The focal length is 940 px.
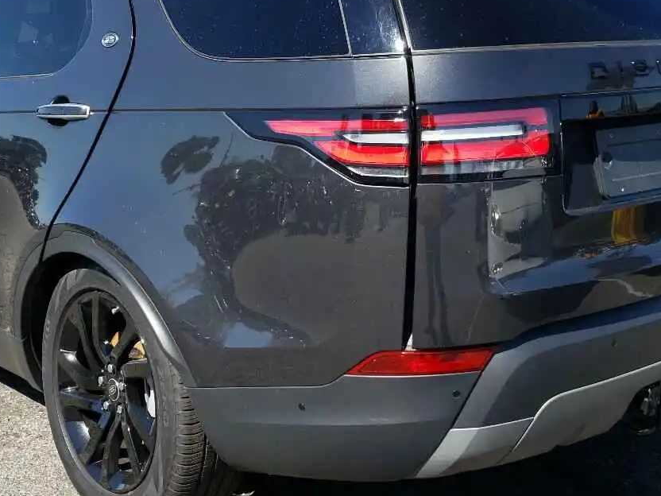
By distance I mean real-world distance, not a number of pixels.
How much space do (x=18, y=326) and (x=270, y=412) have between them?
1.27 metres

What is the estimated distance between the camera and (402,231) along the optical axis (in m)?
2.16

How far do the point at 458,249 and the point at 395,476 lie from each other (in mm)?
616

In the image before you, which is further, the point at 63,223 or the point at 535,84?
the point at 63,223

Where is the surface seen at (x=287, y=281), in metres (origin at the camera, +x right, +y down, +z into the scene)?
(-0.11, 0.08, 2.30)

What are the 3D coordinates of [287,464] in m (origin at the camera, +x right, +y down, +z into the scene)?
(-0.11, 0.56, 2.44)

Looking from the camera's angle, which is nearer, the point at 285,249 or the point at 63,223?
the point at 285,249

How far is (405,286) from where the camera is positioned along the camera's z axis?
2.19 meters

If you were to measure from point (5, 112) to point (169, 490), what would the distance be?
1.43 m

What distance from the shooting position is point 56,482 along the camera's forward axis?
3307mm

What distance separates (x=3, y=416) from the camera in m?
3.87

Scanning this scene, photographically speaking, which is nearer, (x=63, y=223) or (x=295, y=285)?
(x=295, y=285)

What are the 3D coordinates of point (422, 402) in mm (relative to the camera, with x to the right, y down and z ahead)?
(218, 368, 2247)

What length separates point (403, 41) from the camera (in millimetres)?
2181

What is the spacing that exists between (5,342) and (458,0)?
206 centimetres

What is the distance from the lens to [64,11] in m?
3.10

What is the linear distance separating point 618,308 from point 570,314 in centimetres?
18

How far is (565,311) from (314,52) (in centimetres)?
88

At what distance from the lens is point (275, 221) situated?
228cm

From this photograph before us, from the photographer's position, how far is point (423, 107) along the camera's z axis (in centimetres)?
214

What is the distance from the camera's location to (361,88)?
2.19 meters
